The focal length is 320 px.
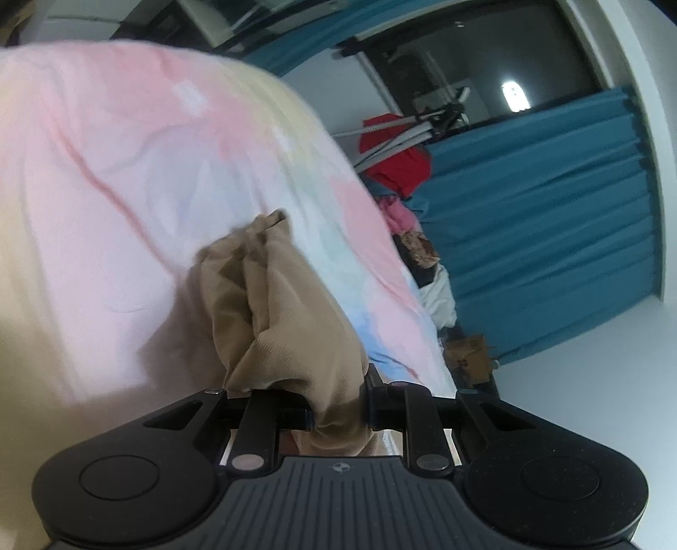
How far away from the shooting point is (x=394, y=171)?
133.1 centimetres

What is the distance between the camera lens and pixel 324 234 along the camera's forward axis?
45.6 centimetres

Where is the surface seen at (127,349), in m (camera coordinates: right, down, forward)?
(-0.119, 0.031, 0.145)

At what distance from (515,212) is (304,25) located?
1531mm

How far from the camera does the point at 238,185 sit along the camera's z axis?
29.6 centimetres

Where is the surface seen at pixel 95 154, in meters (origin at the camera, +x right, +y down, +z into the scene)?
(-0.165, -0.093, 0.147)

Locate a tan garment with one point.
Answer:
[279,313]

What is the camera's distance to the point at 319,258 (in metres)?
0.42

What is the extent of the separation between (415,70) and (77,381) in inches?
79.05

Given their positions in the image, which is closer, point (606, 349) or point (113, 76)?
point (113, 76)

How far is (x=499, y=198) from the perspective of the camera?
5.158 ft

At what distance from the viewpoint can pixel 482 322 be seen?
6.644 feet

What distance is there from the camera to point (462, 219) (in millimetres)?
1703

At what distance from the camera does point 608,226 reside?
1.49 metres

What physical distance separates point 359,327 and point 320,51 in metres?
1.62

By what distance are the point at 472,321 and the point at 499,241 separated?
59.3 centimetres

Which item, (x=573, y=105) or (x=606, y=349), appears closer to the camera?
(x=573, y=105)

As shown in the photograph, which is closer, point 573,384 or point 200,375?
point 200,375

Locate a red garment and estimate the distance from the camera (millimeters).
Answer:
(398, 160), 1306 millimeters
